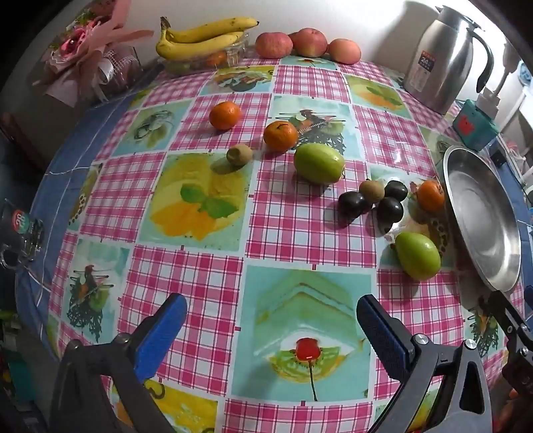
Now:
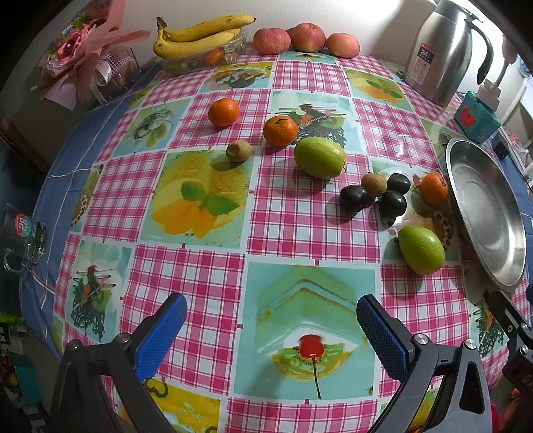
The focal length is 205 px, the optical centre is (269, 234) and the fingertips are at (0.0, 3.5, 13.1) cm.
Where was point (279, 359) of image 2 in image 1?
[277, 362]
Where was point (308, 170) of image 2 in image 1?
[307, 176]
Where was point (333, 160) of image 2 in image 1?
[333, 167]
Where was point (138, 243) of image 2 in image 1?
[136, 244]
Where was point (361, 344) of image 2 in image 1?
[357, 347]
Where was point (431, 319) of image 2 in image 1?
[425, 323]
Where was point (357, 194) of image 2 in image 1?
[355, 200]
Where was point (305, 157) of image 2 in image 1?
[304, 163]
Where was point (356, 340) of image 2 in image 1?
[352, 344]
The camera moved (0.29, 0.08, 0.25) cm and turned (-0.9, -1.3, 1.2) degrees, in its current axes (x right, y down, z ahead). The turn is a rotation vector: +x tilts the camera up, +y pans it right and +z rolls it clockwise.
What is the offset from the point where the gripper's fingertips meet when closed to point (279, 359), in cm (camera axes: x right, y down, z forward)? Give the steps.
In image 1: (277, 362)
Lens distortion: too large to triangulate
Depth ~ 14.1 cm
Right of the camera ~ 0.8 cm
Down from the camera ~ 9.9 cm
From the fingertips = (right, down, depth) - fingertips = (0.8, 9.9, 14.1) - (0.0, 3.5, 13.1) = (0.8, 6.4, 1.0) cm
If I closed now, would that point be between the fingertips? no
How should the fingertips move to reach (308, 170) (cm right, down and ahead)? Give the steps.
In image 1: (307, 176)
Lens distortion: small
Corrected for the turn = (307, 176) rotated by (0.9, 1.3, -1.2) degrees = (311, 171)
Disparity in x = 311 - 308 = 3 px, too small to triangulate
Depth ~ 18.3 cm
Right of the camera ~ 3.6 cm
Down from the camera ~ -6.0 cm
From the fingertips = (right, down, depth) - fingertips = (3.6, -6.0, 18.3) - (0.0, 3.5, 13.1) = (3.6, -9.5, 5.2) cm
If I closed now, would that point be between the fingertips? no
